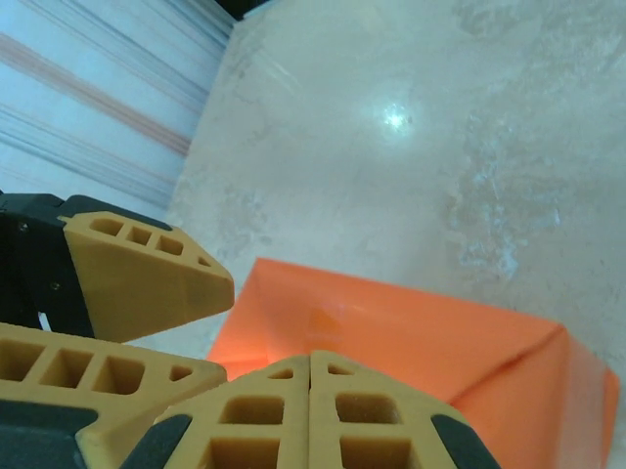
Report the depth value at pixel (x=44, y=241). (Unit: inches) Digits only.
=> 5.3
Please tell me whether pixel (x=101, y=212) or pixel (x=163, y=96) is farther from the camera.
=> pixel (x=163, y=96)
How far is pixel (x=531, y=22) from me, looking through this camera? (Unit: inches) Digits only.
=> 12.5
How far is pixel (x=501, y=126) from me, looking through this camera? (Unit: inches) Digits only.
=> 12.0
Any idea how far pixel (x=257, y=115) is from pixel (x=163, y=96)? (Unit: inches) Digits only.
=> 9.1
